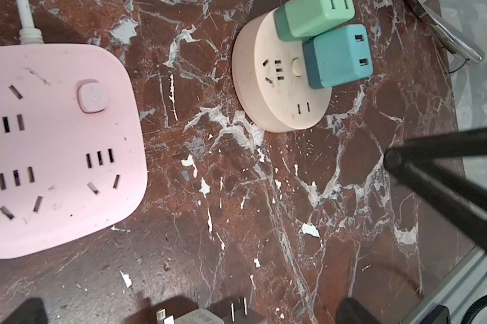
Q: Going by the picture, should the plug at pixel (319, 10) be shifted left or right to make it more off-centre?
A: right
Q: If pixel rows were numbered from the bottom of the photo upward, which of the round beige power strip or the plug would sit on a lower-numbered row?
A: the round beige power strip
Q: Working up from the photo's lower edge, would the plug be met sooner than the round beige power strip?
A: no
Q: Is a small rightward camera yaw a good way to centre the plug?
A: yes
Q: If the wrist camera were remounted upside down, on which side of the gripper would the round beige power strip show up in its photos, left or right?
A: left
